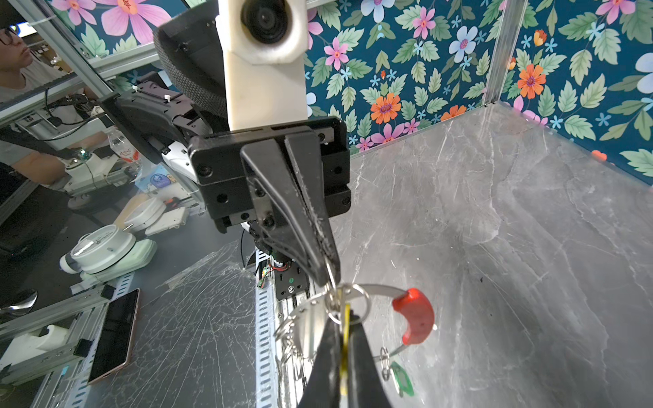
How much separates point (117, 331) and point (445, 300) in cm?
68.4

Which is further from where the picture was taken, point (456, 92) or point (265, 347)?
point (456, 92)

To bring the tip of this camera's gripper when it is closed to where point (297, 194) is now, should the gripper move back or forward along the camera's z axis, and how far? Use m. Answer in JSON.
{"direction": "forward", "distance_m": 0.019}

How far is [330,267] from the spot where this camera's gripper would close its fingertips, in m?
0.023

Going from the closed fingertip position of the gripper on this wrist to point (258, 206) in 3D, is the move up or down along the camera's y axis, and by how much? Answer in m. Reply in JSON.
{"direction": "up", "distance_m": 0.045}

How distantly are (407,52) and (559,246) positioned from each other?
561mm

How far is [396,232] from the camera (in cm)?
52.3

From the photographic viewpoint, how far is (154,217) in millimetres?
663

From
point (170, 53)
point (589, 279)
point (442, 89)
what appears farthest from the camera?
point (442, 89)

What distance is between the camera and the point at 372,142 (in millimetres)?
804

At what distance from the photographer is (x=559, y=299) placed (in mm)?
380

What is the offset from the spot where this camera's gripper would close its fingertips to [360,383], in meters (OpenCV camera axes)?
(0.006, -0.003, -0.032)

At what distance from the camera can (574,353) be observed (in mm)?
334

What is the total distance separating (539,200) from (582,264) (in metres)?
0.141

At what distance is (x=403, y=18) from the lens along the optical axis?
1.928 ft

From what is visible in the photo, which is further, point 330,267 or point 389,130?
point 389,130

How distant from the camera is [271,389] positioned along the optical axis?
0.380 metres

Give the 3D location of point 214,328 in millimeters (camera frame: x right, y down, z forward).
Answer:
(-260, 251, 464)

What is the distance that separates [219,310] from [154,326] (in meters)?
0.150

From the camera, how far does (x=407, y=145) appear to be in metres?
0.705

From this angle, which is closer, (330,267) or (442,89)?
(330,267)

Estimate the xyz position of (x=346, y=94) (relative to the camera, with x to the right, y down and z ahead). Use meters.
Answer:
(0.011, -0.281, 0.671)

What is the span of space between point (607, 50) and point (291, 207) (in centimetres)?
75.3

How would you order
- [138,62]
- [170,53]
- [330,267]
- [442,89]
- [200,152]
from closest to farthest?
[330,267] < [200,152] < [170,53] < [138,62] < [442,89]

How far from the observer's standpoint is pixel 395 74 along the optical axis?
674 mm

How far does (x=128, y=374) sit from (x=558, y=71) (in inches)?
45.54

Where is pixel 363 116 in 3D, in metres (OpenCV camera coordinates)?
(0.066, -0.240, 0.730)
